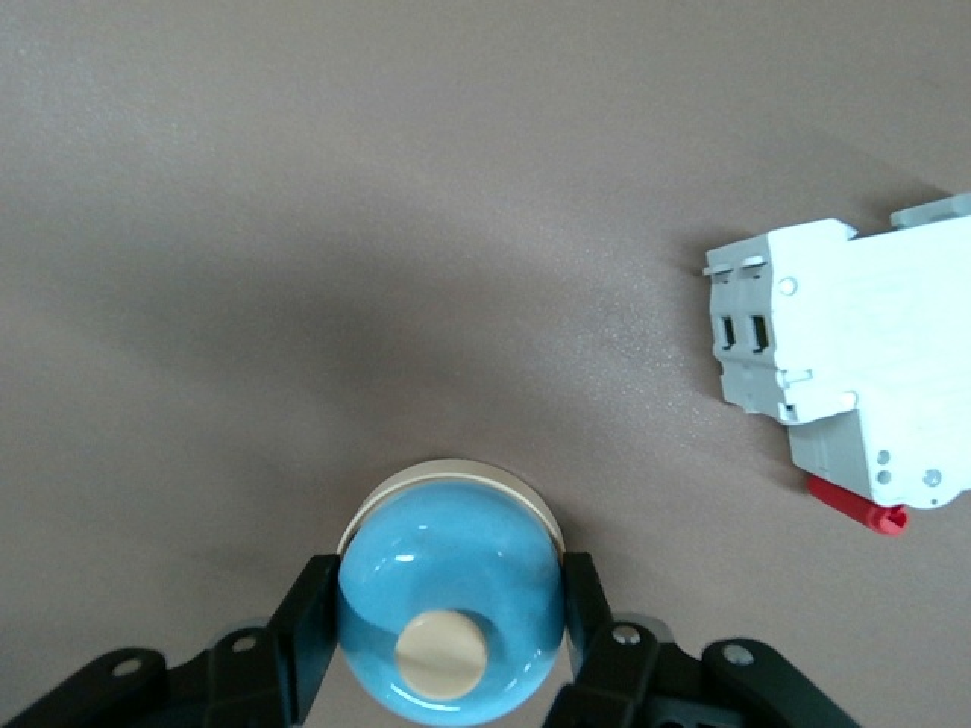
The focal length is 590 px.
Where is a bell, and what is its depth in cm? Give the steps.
Pixel: (449, 607)
Edges: (339, 594), (562, 594)
Size in the image = 562 − 339 = 223 px
Actual size ≈ 5.3 cm
Depth = focal length × actual size ÷ size in the image = 590 × 5.3 ÷ 223 = 14.0 cm
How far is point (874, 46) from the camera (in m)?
0.154
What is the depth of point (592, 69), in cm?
15.3
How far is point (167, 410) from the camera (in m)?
0.158
